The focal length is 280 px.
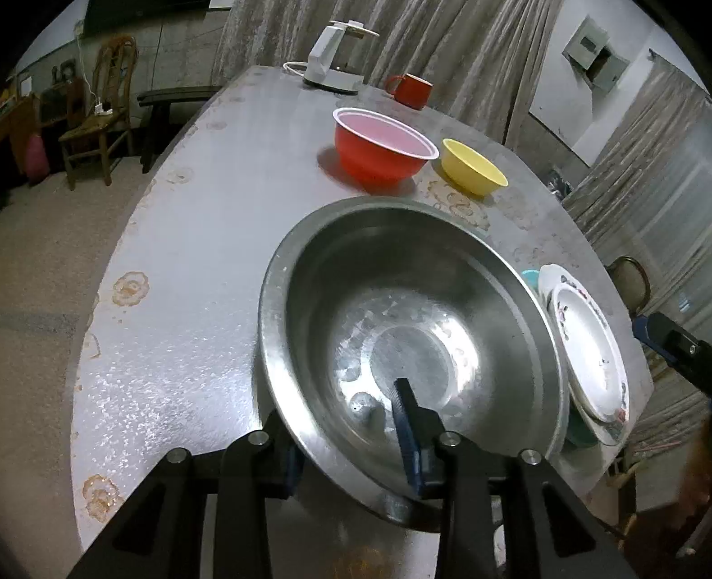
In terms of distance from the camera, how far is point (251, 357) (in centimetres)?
13.2

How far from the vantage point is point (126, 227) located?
0.480 ft

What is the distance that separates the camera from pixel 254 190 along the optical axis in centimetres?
20.7

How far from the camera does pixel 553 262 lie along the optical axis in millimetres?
352

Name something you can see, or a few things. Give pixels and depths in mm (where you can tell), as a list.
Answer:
- yellow bowl (474, 168)
- table (197, 268): 150 mm
- red mug (411, 89): 572 mm
- red bowl (382, 150): 219 mm
- big steel bowl (400, 313): 171 mm

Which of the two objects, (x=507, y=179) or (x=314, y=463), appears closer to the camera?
(x=314, y=463)

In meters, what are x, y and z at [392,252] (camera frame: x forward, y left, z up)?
(0.168, -0.022, 0.023)

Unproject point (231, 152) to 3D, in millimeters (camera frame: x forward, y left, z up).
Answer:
(233, 123, 140)

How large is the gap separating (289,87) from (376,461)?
1.955 feet

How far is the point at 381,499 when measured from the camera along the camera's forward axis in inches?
2.50

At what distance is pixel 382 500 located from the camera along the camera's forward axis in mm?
63

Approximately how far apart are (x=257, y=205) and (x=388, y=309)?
12.7 centimetres

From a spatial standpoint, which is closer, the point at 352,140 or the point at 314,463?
the point at 314,463

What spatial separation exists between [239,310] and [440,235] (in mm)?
130

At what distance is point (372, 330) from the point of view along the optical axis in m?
0.160

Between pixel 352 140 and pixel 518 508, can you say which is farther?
pixel 352 140

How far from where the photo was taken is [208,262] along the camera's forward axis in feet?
0.508

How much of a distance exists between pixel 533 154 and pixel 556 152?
324mm
